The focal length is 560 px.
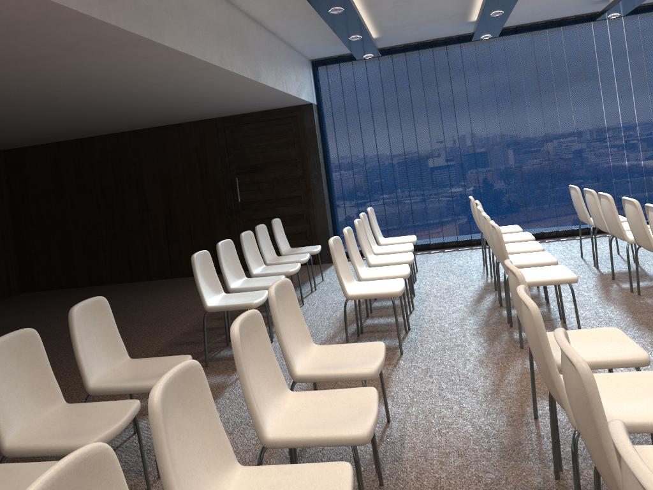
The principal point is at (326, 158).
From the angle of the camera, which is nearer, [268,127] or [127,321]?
[127,321]

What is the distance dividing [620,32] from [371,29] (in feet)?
12.0

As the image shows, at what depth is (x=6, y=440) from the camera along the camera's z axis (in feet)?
7.92

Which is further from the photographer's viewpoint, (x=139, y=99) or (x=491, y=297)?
(x=139, y=99)

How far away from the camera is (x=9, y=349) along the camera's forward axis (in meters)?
2.64

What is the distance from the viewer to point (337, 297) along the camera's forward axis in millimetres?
6287

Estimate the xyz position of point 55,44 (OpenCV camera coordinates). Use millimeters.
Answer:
(-1692, -712, 3485)

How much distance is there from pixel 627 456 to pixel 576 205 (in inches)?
230

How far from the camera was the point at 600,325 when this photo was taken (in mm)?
4296

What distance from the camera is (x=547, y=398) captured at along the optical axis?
322 cm

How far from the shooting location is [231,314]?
616cm

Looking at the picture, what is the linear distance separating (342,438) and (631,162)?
23.7 ft

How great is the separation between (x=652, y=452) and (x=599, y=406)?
0.52 m

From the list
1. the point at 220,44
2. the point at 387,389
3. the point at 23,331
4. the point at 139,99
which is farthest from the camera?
the point at 139,99

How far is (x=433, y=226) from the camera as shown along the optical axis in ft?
27.7

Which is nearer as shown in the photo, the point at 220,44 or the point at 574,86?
the point at 220,44

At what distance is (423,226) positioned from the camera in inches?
334

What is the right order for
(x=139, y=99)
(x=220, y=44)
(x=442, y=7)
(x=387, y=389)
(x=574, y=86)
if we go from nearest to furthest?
(x=387, y=389) → (x=220, y=44) → (x=139, y=99) → (x=442, y=7) → (x=574, y=86)

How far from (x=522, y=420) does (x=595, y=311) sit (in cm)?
204

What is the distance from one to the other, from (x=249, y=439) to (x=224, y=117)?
6177mm

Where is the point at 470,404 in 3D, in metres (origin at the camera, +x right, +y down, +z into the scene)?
(0.85, 1.44, 3.27)

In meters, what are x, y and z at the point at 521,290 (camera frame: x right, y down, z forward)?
(0.78, 0.53, 2.24)

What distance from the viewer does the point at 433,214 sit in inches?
332
